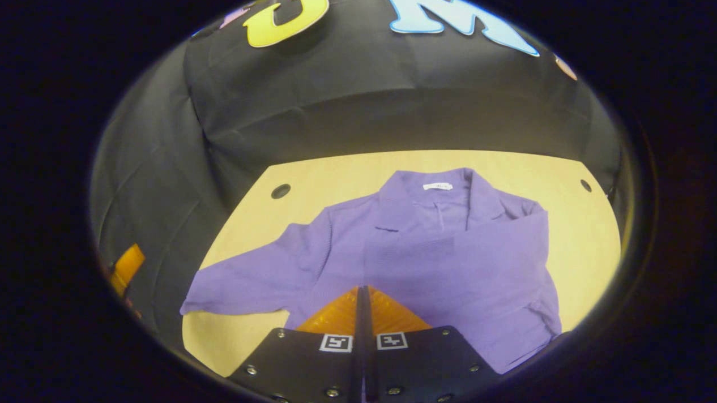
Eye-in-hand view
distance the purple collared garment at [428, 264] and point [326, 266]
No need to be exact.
Best guess: 7 centimeters.
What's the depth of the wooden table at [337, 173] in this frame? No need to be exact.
Its depth is about 23 centimeters.
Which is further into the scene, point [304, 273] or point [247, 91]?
Farther: point [247, 91]
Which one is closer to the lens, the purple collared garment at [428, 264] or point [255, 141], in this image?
It looks like the purple collared garment at [428, 264] is nearer.
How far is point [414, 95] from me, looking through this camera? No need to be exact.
About 17 centimeters.
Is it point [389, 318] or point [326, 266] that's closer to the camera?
It's point [389, 318].
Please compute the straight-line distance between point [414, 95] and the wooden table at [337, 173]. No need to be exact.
Somewhere around 15 centimeters.
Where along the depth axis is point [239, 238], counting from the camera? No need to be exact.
It's 17 centimeters away.
